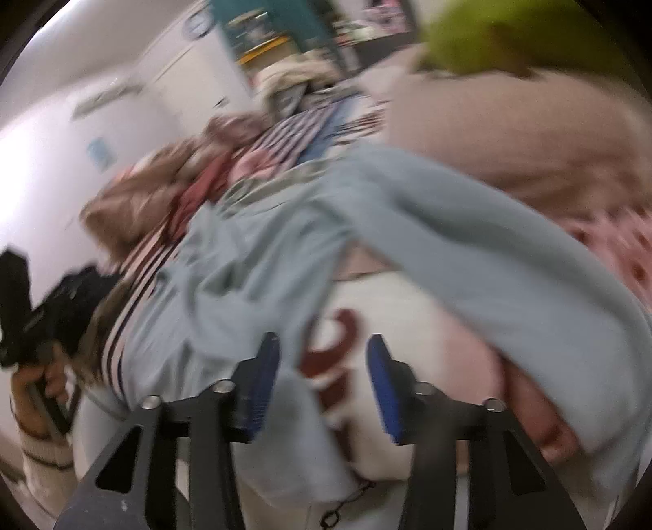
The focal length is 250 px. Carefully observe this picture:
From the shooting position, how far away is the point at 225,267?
27.9cm

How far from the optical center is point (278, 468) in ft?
0.388

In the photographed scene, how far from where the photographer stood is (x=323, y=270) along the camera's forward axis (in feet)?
0.675

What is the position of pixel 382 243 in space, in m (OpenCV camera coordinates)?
(0.046, -0.026, 0.182)

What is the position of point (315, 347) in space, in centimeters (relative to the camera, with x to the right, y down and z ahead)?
(-0.4, 4.8, 17.3)

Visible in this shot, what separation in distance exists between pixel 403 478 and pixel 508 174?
20.5 centimetres

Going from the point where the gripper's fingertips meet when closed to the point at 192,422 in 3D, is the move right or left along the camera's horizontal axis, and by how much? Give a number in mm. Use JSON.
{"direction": "left", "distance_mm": 39}

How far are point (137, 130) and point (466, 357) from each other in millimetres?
3590

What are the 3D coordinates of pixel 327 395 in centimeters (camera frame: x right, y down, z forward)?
(0.4, 7.3, 14.6)

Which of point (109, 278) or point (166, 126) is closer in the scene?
point (109, 278)

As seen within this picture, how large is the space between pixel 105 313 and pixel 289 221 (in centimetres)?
44.3

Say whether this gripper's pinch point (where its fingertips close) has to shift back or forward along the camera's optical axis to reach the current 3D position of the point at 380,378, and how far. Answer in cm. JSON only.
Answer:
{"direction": "back", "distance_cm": 3.7}

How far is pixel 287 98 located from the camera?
148.7cm

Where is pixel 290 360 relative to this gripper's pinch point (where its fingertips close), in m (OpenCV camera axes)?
(-0.022, 0.020, 0.039)

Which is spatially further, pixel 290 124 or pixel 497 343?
pixel 290 124

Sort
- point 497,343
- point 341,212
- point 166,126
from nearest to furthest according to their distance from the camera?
point 497,343, point 341,212, point 166,126

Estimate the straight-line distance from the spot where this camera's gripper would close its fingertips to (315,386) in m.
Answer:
0.042

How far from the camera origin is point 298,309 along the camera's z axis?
0.193 metres

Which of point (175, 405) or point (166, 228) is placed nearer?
point (175, 405)

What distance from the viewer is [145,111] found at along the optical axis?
2.153 metres

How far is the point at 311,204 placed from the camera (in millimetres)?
266

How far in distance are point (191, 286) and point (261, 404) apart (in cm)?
27.8

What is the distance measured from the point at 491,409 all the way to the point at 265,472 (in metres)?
0.132

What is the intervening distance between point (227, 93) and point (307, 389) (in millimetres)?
3453

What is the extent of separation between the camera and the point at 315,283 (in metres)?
0.202

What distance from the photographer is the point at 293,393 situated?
14.7cm

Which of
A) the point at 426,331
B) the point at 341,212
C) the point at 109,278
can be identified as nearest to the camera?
the point at 426,331
